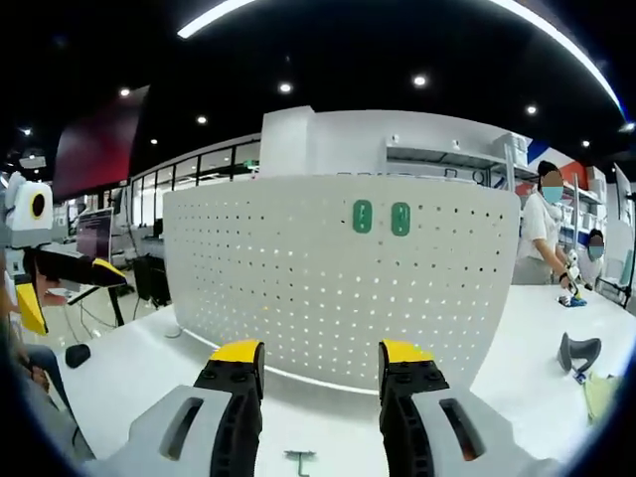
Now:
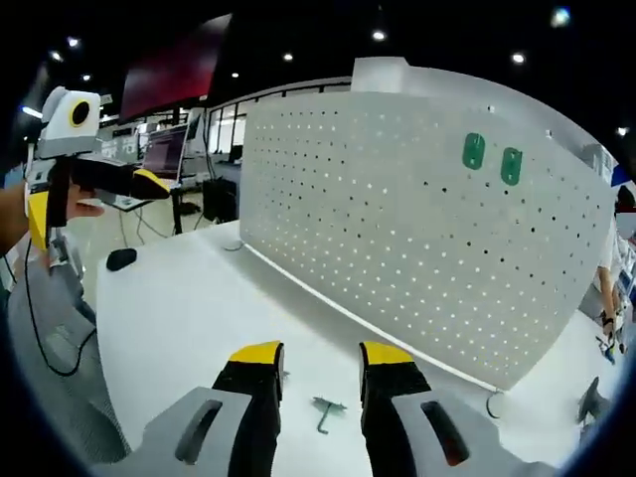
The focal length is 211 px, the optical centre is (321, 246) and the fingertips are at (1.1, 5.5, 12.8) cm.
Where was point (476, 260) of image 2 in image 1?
[388, 309]
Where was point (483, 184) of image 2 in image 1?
[376, 243]
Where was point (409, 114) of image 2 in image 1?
[300, 195]
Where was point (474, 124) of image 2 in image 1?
[359, 191]
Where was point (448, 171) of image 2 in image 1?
[342, 240]
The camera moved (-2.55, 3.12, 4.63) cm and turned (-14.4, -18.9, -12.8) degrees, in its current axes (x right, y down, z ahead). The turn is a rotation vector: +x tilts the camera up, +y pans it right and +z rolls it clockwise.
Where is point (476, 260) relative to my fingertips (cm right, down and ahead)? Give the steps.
Same point in image 1: (388, 309)
Lens distortion: too large to triangulate
Estimated depth: about 21.1 cm
Right of the camera: about 19.5 cm
Down from the camera: about 1.8 cm
From the fingertips = (right, down, depth) - fingertips = (19.5, 1.8, 21.1) - (1.1, 5.5, 12.8) = (18.4, -3.7, 8.3) cm
Between the fingers? no
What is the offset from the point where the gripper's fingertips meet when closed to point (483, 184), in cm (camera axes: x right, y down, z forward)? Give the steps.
Same point in image 1: (376, 243)
Lens distortion: too large to triangulate
Estimated depth: about 18.4 cm
Right of the camera: about 19.0 cm
Down from the camera: about -7.3 cm
From the fingertips = (right, down, depth) - fingertips = (19.0, -7.3, 18.4) - (1.1, 5.5, 12.8) = (17.9, -12.8, 5.6) cm
Between the fingers? no
